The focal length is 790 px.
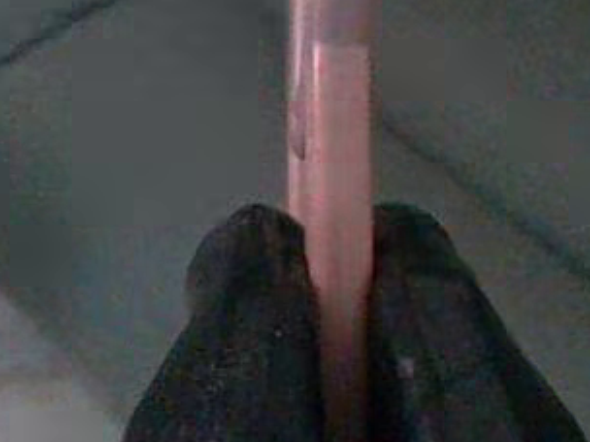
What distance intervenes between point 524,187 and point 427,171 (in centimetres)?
5.8

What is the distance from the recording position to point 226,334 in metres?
0.066

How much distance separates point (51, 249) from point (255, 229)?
1.231ft

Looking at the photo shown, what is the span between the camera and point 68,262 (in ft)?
1.399

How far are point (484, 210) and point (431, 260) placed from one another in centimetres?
36.9

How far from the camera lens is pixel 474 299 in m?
0.072

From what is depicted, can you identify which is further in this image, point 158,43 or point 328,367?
point 158,43

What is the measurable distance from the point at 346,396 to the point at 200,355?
0.64 inches

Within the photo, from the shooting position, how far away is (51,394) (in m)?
0.767

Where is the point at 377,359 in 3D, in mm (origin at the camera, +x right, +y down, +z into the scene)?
(7, 13, 72)

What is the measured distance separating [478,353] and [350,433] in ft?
0.050

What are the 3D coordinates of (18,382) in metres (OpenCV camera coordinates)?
(-0.277, 0.161, 0.768)

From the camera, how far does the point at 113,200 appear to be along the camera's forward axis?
414mm

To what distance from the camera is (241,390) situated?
0.062 meters

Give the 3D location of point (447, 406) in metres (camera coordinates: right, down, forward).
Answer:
(0.012, 0.015, 0.063)

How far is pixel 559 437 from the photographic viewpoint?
2.49 inches

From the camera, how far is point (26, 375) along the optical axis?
77.4 cm

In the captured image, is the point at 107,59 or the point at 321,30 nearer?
the point at 321,30

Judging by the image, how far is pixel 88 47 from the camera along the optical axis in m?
0.446

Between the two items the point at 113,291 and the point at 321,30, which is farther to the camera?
the point at 113,291

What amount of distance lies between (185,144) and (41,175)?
0.082 m
